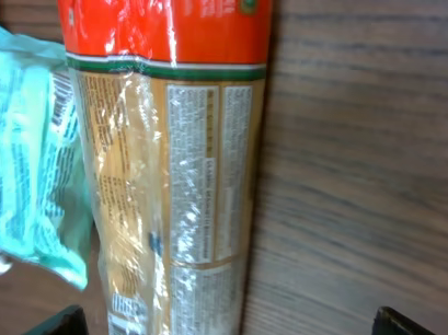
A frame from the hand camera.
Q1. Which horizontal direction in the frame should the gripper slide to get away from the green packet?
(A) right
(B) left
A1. (A)

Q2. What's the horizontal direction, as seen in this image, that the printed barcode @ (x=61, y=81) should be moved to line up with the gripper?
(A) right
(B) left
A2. (A)

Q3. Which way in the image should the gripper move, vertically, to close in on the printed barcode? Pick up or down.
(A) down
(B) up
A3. (B)

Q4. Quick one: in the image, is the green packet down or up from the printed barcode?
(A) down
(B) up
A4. (A)

